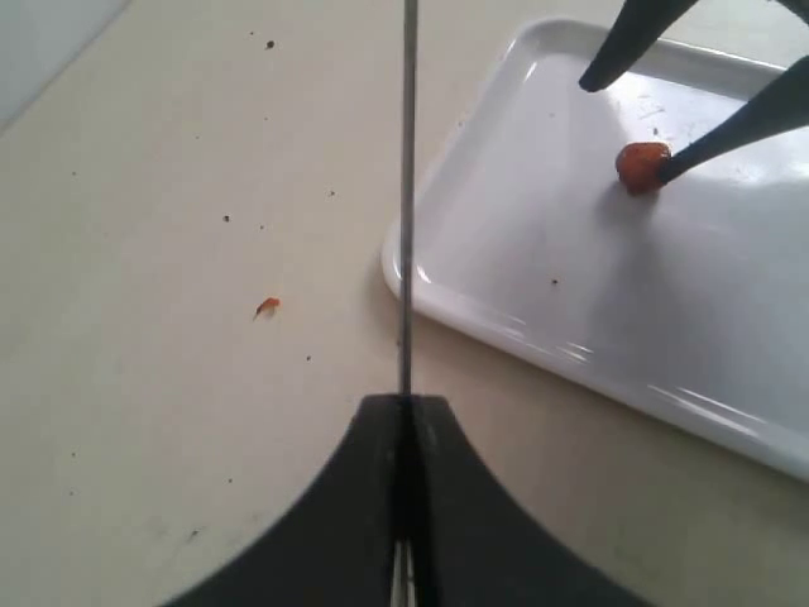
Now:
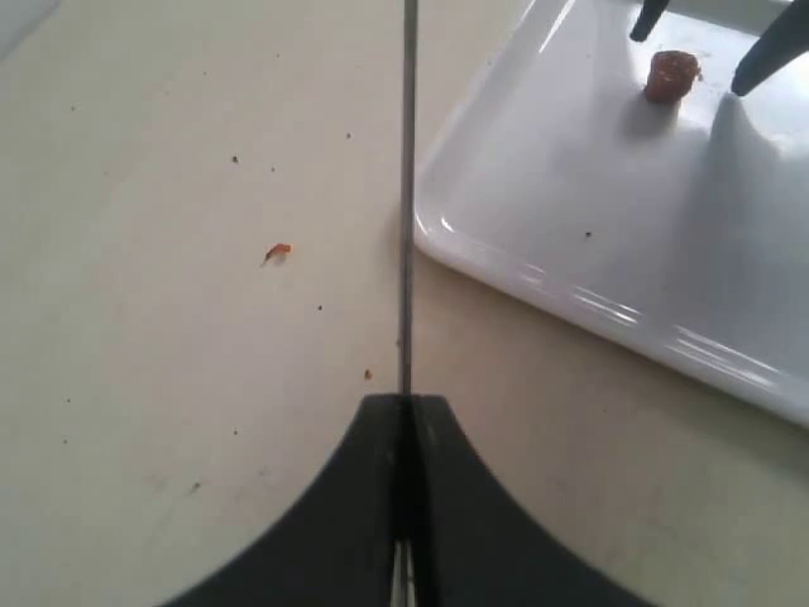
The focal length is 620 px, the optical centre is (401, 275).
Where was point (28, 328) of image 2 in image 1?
[34, 385]
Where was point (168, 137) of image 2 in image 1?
[164, 199]
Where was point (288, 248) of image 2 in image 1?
[277, 302]
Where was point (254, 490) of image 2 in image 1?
[248, 535]
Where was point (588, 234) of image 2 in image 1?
[555, 282]
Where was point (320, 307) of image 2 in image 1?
[308, 358]
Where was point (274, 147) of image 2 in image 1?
[263, 206]
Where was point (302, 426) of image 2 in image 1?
[293, 473]
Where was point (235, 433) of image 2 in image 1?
[230, 481]
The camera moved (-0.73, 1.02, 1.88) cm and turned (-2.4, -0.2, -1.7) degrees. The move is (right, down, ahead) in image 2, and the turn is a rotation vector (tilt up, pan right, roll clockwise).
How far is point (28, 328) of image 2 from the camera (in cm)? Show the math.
Same point in image 1: (34, 385)
Lens distortion: small
Corrected for the turn = (34, 385) rotated by (2.4, 0.2, 1.7) degrees = (36, 347)
Shift in y = 347 - 328 = 19 px
Pixels from centre = 347 - 275 = 72 px
Depth = (focal length · move down - pixels from centre · move ahead) / shift = (620 · 1.02 - 72 · 1.88) / 19 = (632.4 - 135.36) / 19 = 497.04 / 19 = 26.2 cm
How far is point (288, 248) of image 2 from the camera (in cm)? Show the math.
Same point in image 1: (277, 302)
Lens distortion: small
Corrected for the turn = (277, 302) rotated by (2.4, 0.2, 1.7) degrees = (279, 272)
Shift in y = 272 - 248 = 24 px
Pixels from centre = 272 - 275 = -3 px
Depth = (focal length · move down - pixels from centre · move ahead) / shift = (620 · 1.02 - (-3) · 1.88) / 24 = (632.4 - (-5.64)) / 24 = 638.04 / 24 = 26.6 cm
